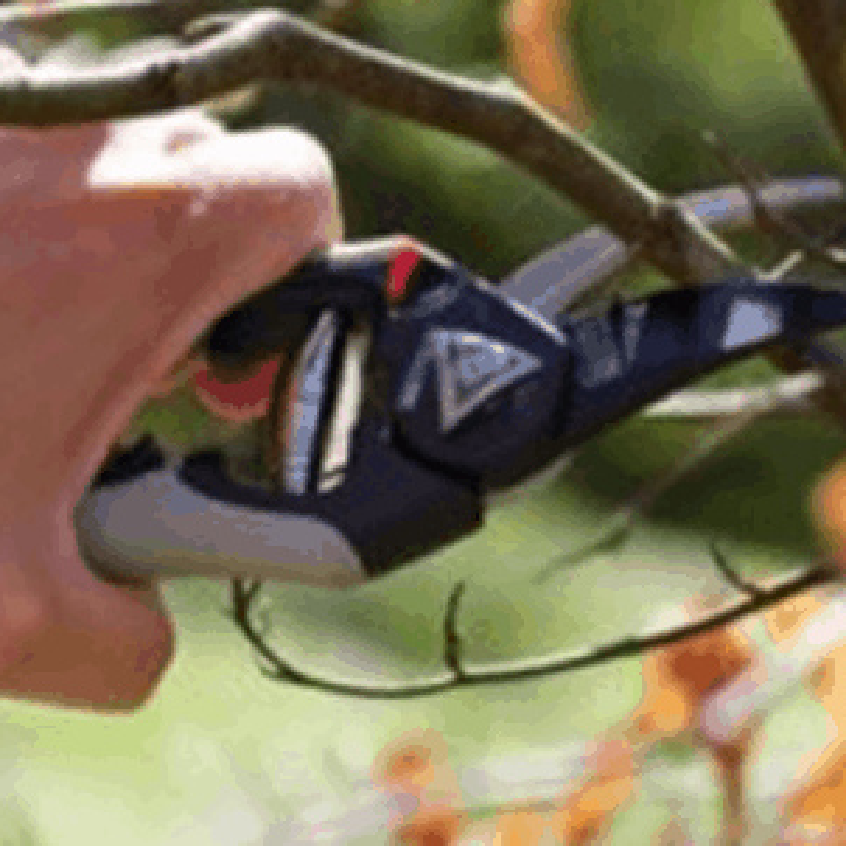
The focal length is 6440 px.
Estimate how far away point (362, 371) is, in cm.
99.9
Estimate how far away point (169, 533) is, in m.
0.998
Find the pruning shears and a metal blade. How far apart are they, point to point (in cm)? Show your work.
Pruning shears: at (430, 399), depth: about 97.7 cm
Metal blade: at (612, 253), depth: about 104.8 cm
Difference in the image plane: about 3.8 cm
Depth difference = 104.8 - 97.7 = 7.1 cm
Distance = sqrt(difference in the image plane^2 + depth difference^2) = sqrt(3.8^2 + 7.1^2) = 8.1 cm
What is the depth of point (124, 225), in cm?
103.3
